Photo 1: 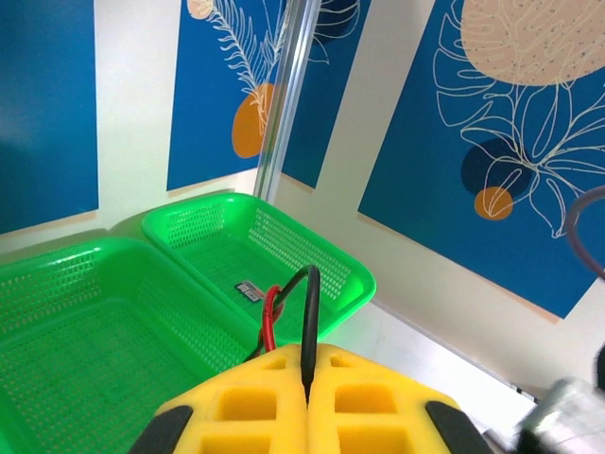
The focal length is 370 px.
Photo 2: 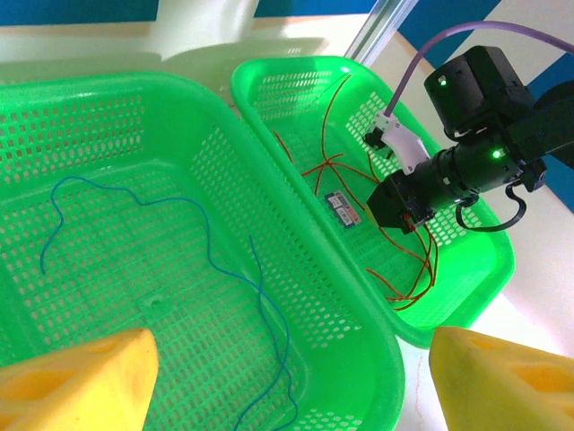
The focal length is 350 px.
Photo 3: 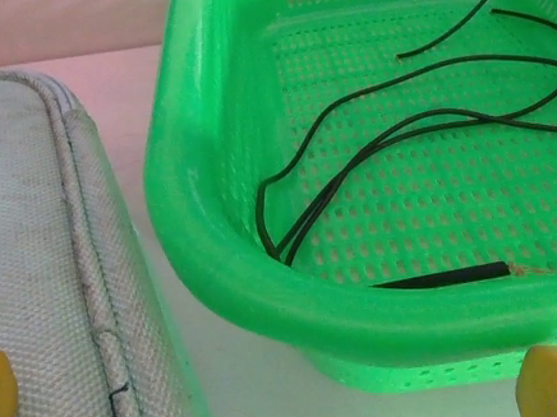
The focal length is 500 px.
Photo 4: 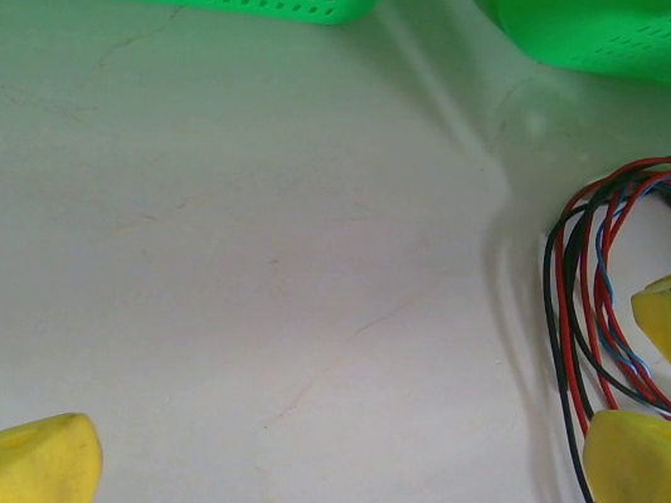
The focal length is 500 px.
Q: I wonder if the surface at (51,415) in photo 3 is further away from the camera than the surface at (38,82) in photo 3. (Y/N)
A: N.
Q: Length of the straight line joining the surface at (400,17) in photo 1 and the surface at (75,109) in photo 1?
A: 53.2 cm.
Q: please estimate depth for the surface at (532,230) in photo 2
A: 55.7 cm.
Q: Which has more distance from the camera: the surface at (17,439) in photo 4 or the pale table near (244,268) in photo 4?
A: The pale table near (244,268) in photo 4.
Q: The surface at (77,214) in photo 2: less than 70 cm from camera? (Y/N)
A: Y.
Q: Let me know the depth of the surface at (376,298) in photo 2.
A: 31.2 cm.
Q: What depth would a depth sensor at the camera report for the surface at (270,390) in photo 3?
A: 18.8 cm.
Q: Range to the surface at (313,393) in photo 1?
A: 6.8 cm.
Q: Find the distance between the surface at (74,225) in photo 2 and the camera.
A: 32.5 cm.
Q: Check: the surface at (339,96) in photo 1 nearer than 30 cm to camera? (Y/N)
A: N.
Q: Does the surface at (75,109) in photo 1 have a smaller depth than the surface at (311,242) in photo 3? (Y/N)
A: N.
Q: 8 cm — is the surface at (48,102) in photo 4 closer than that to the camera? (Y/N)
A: N.
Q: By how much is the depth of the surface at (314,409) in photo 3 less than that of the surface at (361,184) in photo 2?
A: 35.0 cm.
